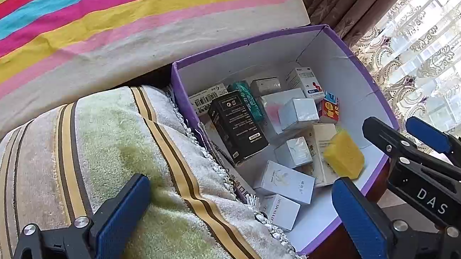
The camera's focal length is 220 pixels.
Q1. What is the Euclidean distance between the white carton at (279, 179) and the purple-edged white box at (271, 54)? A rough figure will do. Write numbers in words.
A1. twenty centimetres

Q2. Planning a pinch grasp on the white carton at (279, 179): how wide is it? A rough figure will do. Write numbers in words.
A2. four centimetres

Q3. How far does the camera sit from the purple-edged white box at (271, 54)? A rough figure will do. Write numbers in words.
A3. thirty-five centimetres

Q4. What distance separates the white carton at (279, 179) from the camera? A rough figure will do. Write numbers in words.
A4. twenty-nine centimetres

